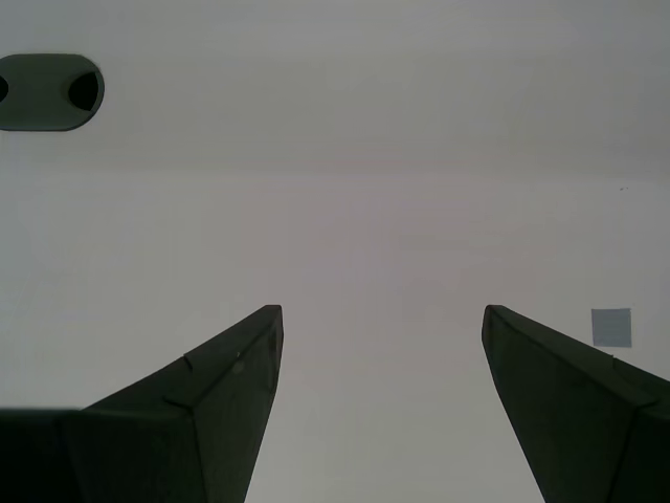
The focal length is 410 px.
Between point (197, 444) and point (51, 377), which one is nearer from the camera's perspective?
point (197, 444)

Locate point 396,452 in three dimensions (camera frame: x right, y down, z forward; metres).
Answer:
(0.031, 0.116, 0.241)

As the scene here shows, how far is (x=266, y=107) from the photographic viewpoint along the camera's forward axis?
27.7cm

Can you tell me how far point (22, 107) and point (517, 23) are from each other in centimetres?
34.9

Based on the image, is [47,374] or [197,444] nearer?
[197,444]

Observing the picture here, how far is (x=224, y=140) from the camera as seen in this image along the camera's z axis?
277mm

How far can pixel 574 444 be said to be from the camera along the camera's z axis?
0.070 meters

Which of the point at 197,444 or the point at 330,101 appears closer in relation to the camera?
the point at 197,444

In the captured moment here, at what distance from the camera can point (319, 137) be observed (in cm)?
27.1

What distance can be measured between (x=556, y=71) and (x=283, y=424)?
11.05 inches

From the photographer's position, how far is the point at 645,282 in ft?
0.794

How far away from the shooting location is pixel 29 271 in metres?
0.278

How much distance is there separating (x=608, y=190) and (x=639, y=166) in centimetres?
2.4

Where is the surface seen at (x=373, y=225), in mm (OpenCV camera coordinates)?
(19, -19, 259)

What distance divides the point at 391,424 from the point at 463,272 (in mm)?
100

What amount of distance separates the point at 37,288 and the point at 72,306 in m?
0.030

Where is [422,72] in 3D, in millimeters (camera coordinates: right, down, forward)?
(52, -120, 270)

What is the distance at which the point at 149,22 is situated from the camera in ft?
0.967

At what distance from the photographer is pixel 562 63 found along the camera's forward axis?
0.262 m

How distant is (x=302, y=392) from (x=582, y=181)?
0.215m

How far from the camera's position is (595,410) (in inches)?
2.56
